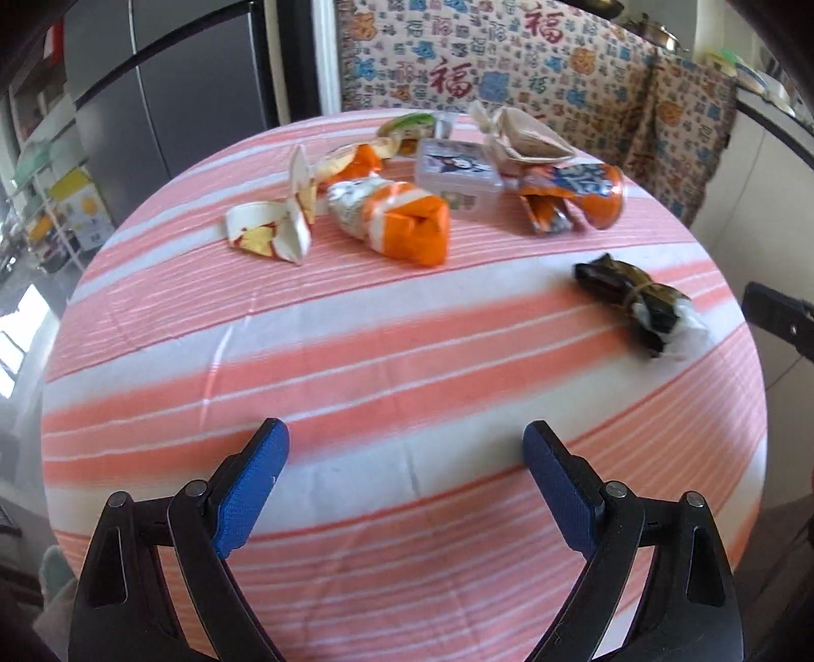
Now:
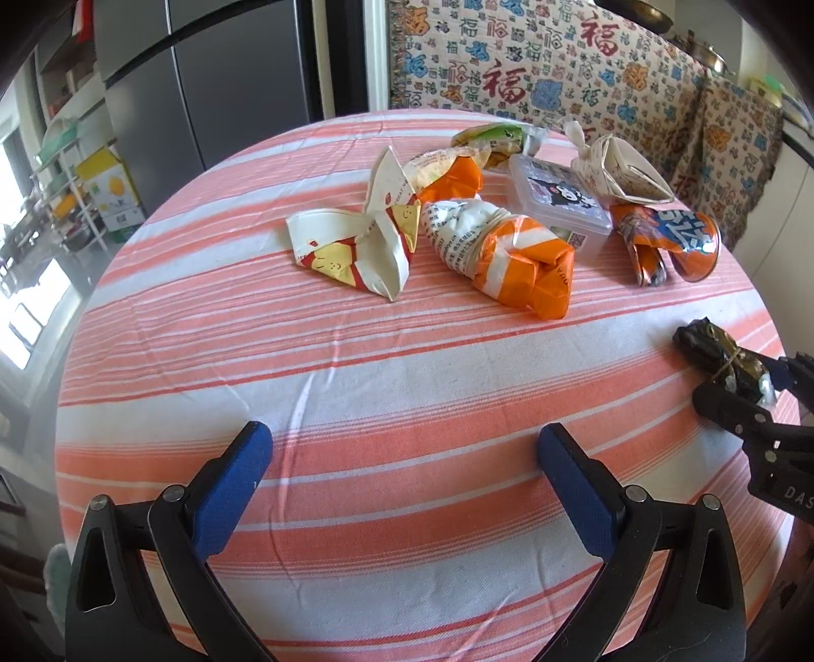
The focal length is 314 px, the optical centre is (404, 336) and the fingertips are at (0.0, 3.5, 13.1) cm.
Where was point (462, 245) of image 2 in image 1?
[350, 213]
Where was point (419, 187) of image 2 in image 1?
[330, 175]
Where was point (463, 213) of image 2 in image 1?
[355, 189]
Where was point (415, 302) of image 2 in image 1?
[317, 264]
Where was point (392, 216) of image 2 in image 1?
[298, 198]
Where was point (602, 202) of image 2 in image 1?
[503, 168]
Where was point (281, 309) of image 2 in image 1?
[216, 281]
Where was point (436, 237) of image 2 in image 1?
[333, 210]
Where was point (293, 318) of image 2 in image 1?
[225, 285]
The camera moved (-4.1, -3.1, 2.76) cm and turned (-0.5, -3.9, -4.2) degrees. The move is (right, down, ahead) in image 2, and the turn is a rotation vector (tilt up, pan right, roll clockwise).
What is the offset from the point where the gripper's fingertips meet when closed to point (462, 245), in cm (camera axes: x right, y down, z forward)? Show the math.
Match in image 1: (350, 213)
Lens distortion: small
Corrected for the turn = (350, 213) rotated by (0.5, 3.9, 4.2) degrees = (381, 208)
Parallax in x = 381 − 462 = -81 px
Pixels from centre = 381 − 404 = -23 px
Depth = (focal length × move right − pixels from centre × move ahead) / parallax = (314 × (-4.1) − (-23) × 2.76) / (-81) = (-1287.4 − (-63.48)) / (-81) = -1223.92 / (-81) = 15.1 cm
Right of the camera ≈ 2.9 cm
Down from the camera ≈ -4.6 cm
From the fingertips = (right, down, depth) − fingertips = (2.9, -4.6, 15.1) − (0.0, 3.5, 13.1) = (2.9, -8.1, 2.0) cm
Is that point where the fingertips would close? no
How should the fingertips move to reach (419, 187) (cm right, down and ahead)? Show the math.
Match in image 1: (330, 175)
Lens distortion: too large to triangulate
Estimated depth ≈ 19.5 cm
Right of the camera ≈ 1.1 cm
Down from the camera ≈ -10.1 cm
From the fingertips = (right, down, depth) − fingertips = (1.1, -10.1, 19.5) − (0.0, 3.5, 13.1) = (1.1, -13.6, 6.4) cm
Is that point where the fingertips would close? no
